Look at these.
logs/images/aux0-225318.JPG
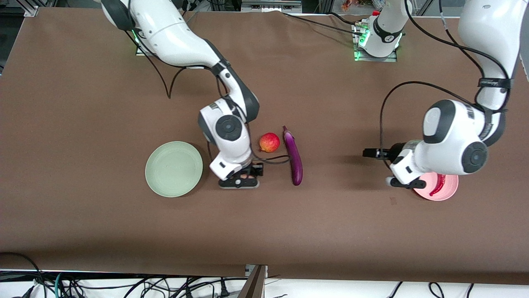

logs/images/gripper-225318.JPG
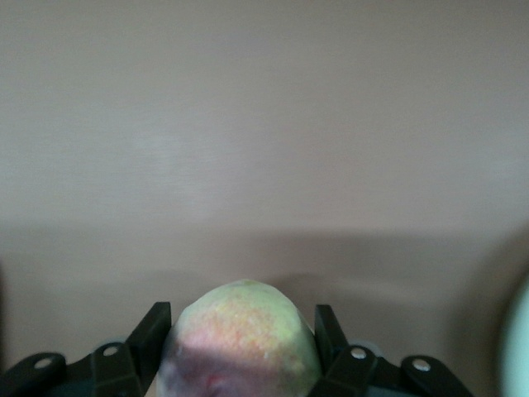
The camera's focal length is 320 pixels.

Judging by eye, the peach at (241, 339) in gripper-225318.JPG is 119 mm from the camera.
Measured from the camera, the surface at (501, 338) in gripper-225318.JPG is 219 mm away.
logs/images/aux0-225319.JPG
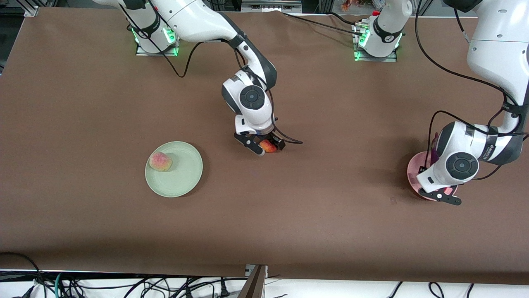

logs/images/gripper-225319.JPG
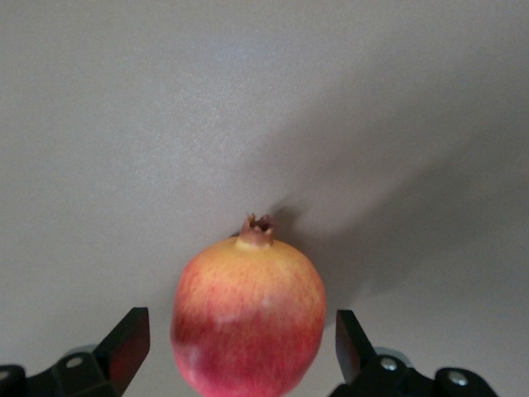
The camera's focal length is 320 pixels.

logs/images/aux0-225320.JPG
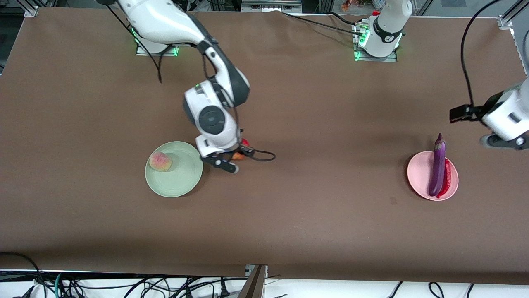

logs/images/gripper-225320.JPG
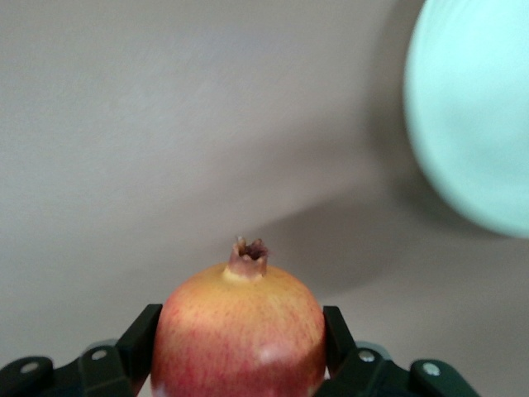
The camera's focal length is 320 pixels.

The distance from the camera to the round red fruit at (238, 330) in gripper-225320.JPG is 110 mm.
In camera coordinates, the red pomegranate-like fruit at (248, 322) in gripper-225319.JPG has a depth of 126 mm.
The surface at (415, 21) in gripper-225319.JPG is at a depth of 157 mm.
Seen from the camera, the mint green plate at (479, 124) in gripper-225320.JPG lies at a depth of 232 mm.
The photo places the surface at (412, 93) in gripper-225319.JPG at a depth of 163 mm.
